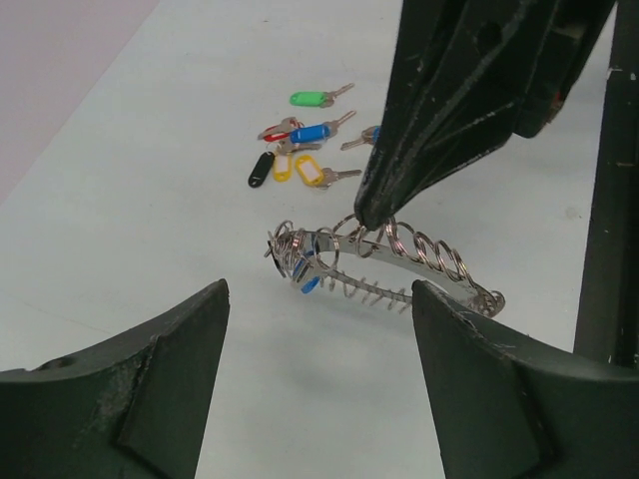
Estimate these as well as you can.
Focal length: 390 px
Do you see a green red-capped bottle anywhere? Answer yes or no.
No
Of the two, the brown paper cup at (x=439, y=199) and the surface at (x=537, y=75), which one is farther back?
No brown paper cup visible
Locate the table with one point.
(x=131, y=221)
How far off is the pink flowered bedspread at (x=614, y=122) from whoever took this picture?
No pink flowered bedspread in view
